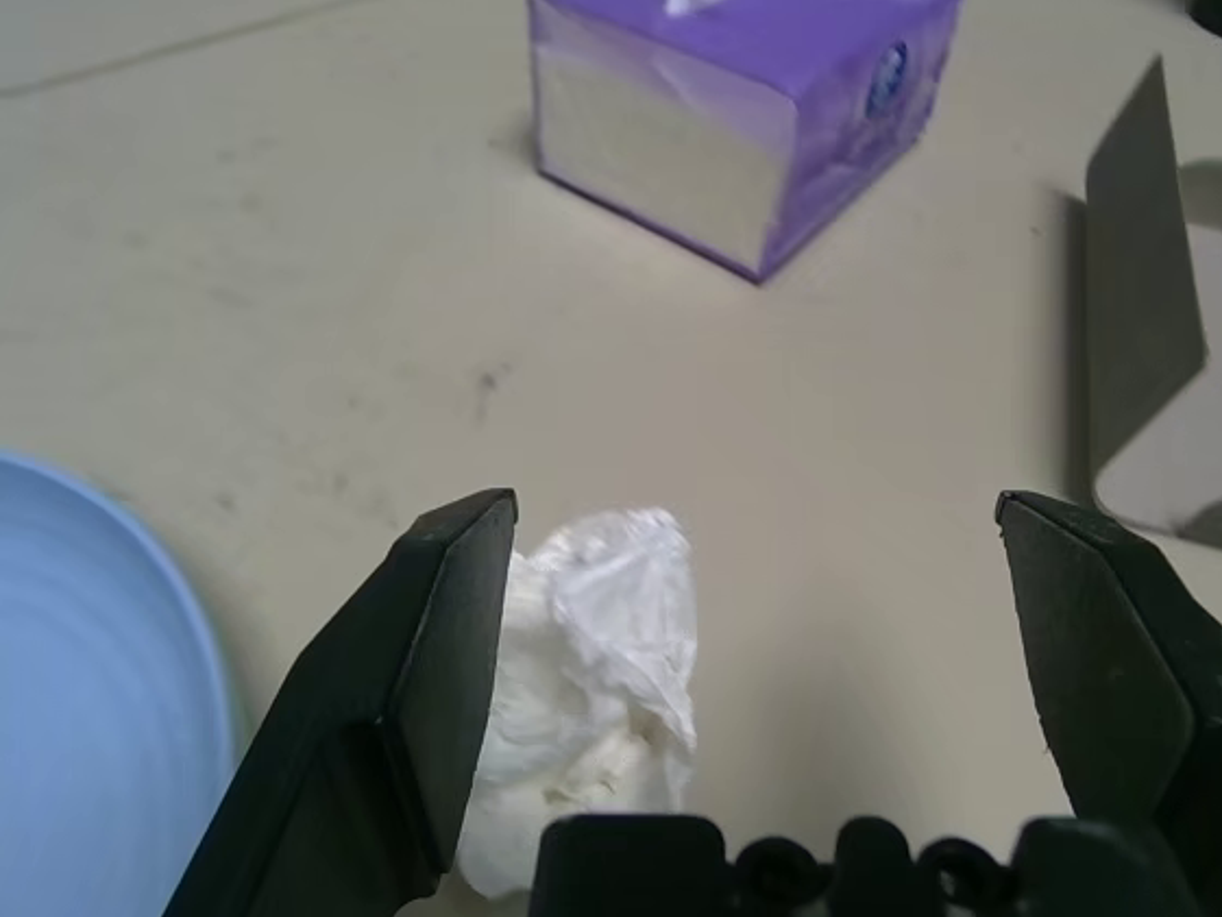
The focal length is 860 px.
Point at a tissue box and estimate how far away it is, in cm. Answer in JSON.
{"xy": [728, 123], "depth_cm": 24.5}
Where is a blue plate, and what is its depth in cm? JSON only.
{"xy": [118, 711], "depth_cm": 16.2}
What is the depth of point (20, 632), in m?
0.17
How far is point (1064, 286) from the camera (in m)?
0.29
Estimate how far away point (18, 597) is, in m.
0.17
